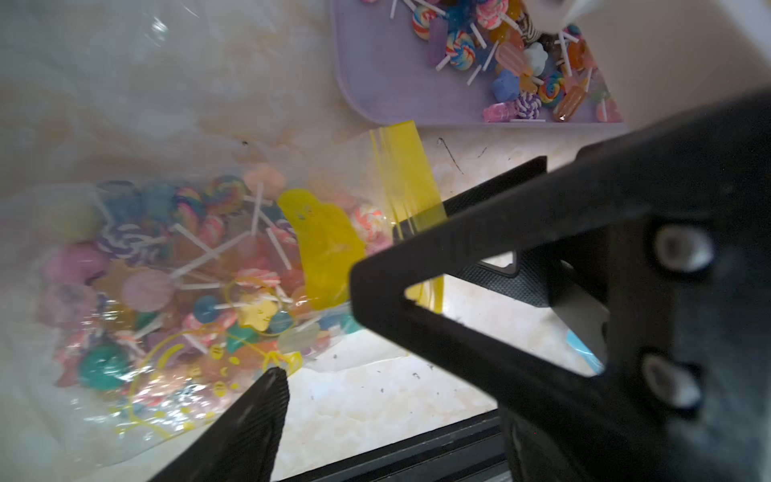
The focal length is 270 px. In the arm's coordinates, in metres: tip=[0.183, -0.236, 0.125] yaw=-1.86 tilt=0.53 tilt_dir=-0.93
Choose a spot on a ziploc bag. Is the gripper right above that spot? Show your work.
Ziploc bag: pixel (175, 283)
Going straight down, the gripper lands at: (337, 297)
Error right in the image ~ -0.095 m
Error up in the image ~ 0.022 m
Image right, in the arm's axes = (cos(yaw), sin(yaw)) = (cos(-1.86), sin(-1.86)) = (-0.285, -0.958)
Image up, in the arm's axes = (-sin(yaw), cos(yaw)) = (0.958, -0.285)
Move = error right * image right + error up * image up = -0.095 * (-0.285, -0.958) + 0.022 * (0.958, -0.285) = (0.048, 0.085) m
New position = tip + move = (0.183, -0.236) + (0.048, 0.085) = (0.231, -0.151) m
Length of the move = sqrt(0.048**2 + 0.085**2) = 0.098 m
Lined up (within 0.02 m)? 0.098 >= 0.02, so no
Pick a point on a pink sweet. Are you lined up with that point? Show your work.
Pink sweet: pixel (76, 263)
Going straight down, the gripper lands at: (337, 297)
Error right in the image ~ -0.142 m
Error up in the image ~ 0.034 m
Image right, in the arm's axes = (cos(yaw), sin(yaw)) = (cos(-1.86), sin(-1.86)) = (-0.285, -0.958)
Image up, in the arm's axes = (-sin(yaw), cos(yaw)) = (0.958, -0.285)
Move = error right * image right + error up * image up = -0.142 * (-0.285, -0.958) + 0.034 * (0.958, -0.285) = (0.073, 0.126) m
New position = tip + move = (0.183, -0.236) + (0.073, 0.126) = (0.256, -0.110) m
Length of the move = sqrt(0.073**2 + 0.126**2) = 0.146 m
Lined up (within 0.02 m)? 0.146 >= 0.02, so no
